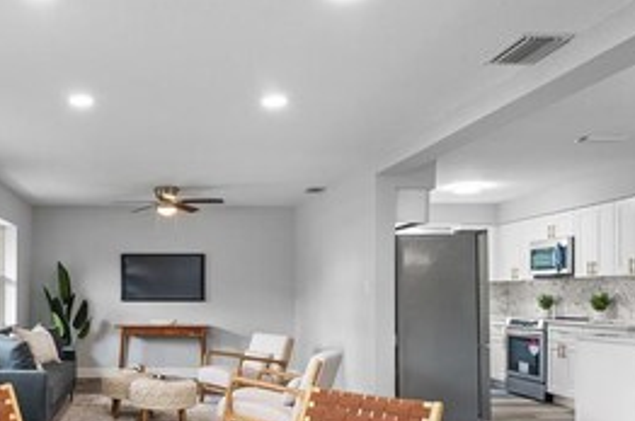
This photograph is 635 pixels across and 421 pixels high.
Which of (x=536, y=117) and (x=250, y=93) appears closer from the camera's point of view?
(x=250, y=93)

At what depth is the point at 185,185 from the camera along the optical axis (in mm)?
6959

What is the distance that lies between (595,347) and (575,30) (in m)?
2.63

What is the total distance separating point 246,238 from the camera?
885 cm

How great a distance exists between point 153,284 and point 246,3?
6.19 meters

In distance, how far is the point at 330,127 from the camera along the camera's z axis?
4873 millimetres

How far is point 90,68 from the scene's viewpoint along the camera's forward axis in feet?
11.0

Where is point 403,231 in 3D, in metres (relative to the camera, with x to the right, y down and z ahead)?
(0.73, 0.23, 6.59)

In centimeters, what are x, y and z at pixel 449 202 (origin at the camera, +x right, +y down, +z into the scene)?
(156, -5, 909)

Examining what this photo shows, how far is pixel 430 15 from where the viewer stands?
10.2 feet

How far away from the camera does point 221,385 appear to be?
6240 millimetres

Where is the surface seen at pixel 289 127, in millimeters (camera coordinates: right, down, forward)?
(-252, -583, 4820)

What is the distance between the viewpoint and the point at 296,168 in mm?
6279

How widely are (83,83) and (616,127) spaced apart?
13.3ft

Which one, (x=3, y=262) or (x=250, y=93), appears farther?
(x=3, y=262)

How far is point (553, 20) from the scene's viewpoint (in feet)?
10.7

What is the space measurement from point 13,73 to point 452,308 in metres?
4.42

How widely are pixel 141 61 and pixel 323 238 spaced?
14.7 feet

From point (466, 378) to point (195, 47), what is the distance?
14.0 ft

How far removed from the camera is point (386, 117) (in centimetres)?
472

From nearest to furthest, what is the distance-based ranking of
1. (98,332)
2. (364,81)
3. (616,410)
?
(364,81), (616,410), (98,332)

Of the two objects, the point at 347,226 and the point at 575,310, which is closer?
the point at 347,226

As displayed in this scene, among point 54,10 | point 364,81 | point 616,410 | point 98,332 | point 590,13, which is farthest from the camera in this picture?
point 98,332
